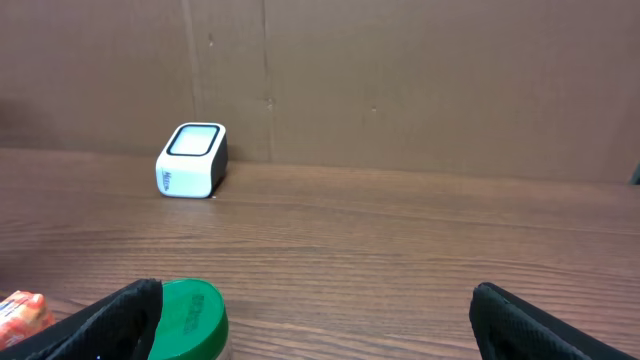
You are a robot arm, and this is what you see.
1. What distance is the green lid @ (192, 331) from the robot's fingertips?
about 4.6 inches
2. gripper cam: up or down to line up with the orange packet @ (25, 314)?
down
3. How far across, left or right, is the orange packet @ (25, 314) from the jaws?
left by 9.0 inches
